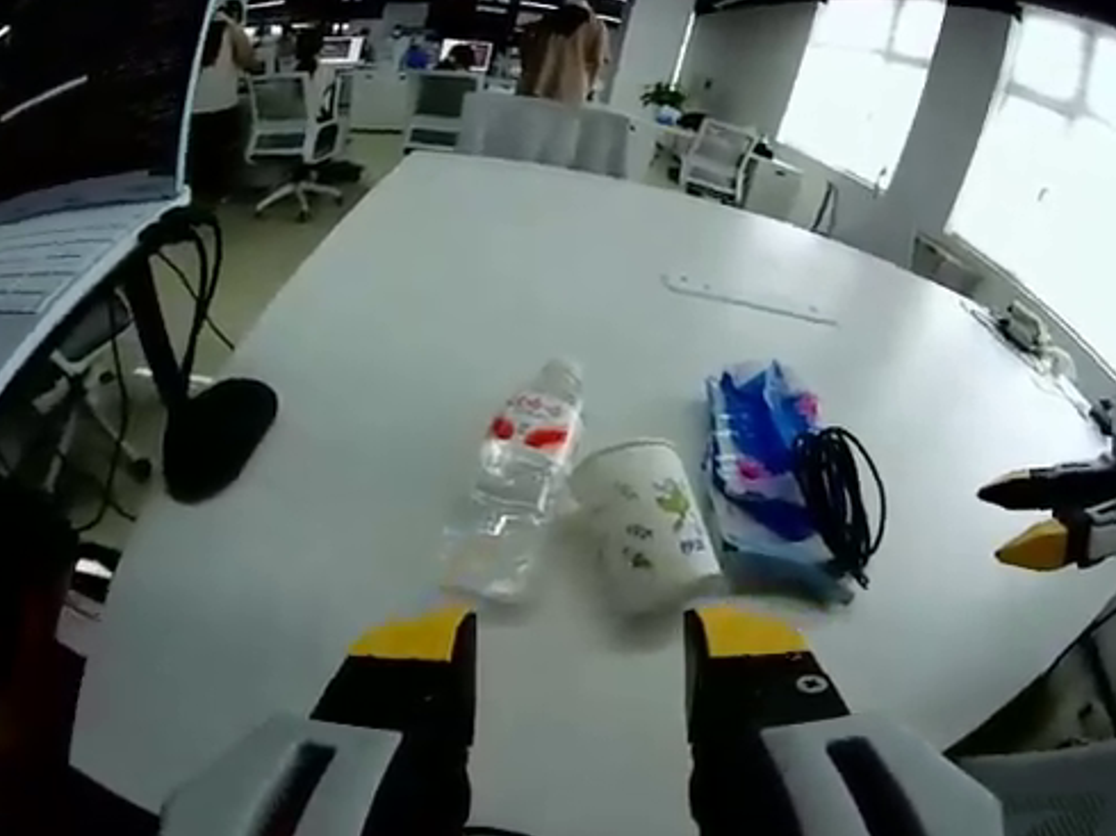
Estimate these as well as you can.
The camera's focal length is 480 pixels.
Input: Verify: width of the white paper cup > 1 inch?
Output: Yes.
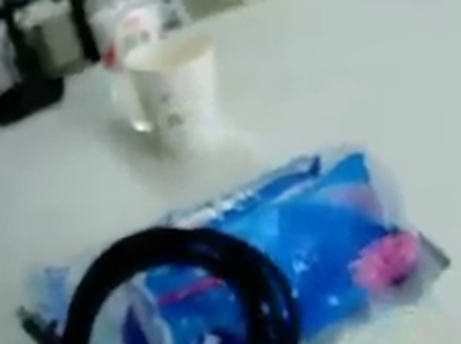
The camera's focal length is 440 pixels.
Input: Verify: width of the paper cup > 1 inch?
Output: Yes.
